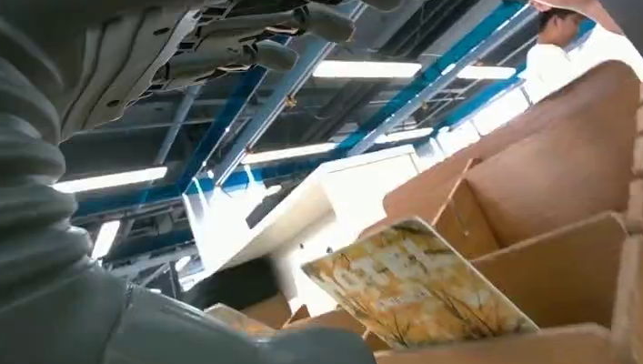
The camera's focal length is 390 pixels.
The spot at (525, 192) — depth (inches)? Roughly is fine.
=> roughly 8in
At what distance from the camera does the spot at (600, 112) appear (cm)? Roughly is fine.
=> roughly 18cm
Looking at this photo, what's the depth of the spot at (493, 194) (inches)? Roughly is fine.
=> roughly 9in
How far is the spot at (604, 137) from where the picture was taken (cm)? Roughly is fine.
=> roughly 18cm
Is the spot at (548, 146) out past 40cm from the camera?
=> no
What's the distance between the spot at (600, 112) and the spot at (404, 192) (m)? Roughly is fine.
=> roughly 0.14m
